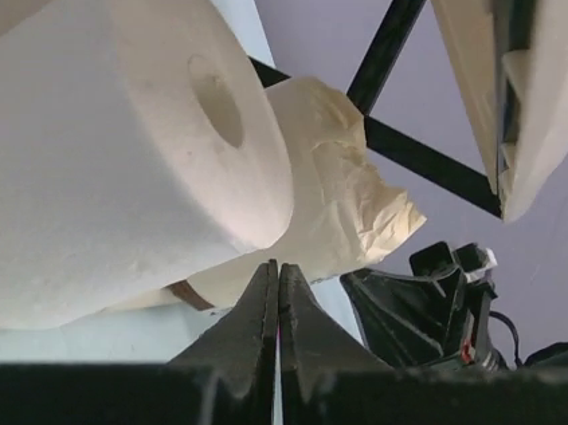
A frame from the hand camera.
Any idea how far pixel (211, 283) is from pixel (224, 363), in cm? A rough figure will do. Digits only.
21
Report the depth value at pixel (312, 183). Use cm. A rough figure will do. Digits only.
24
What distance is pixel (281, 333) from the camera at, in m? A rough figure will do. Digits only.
0.10
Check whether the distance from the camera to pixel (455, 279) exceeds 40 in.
no
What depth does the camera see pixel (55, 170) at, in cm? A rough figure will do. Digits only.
15
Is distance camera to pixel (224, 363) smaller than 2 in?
no
